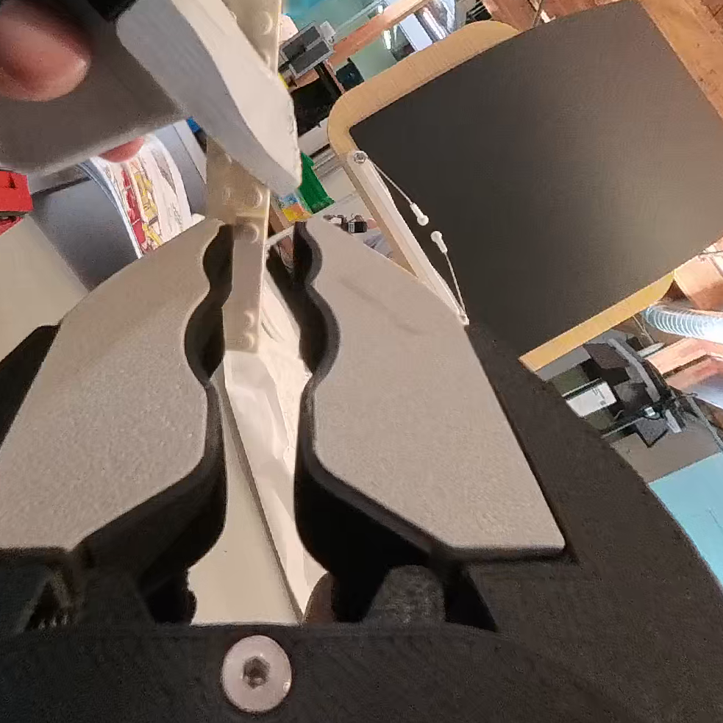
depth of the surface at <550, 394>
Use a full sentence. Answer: From where the picture was taken, the surface at <550, 394> is about 90 millimeters away.
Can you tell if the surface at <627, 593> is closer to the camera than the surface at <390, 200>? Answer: Yes.
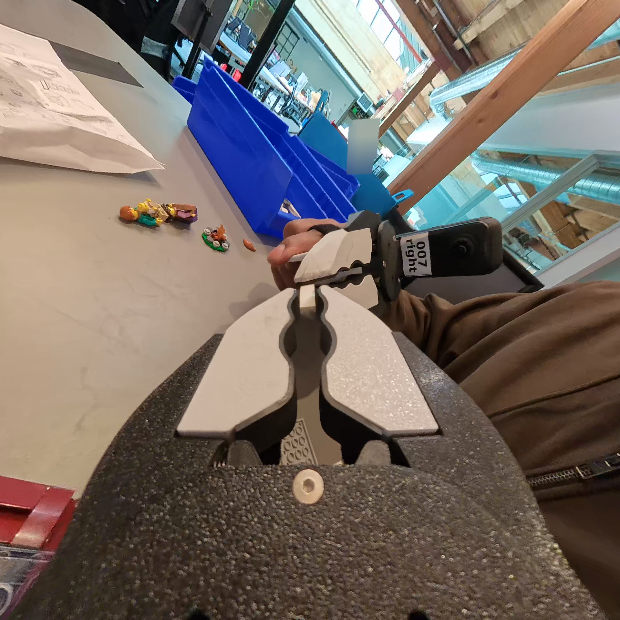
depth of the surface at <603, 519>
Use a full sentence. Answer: From where the picture was taken, the surface at <603, 519> is about 174 millimeters away.
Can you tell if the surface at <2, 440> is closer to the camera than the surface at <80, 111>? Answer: Yes.
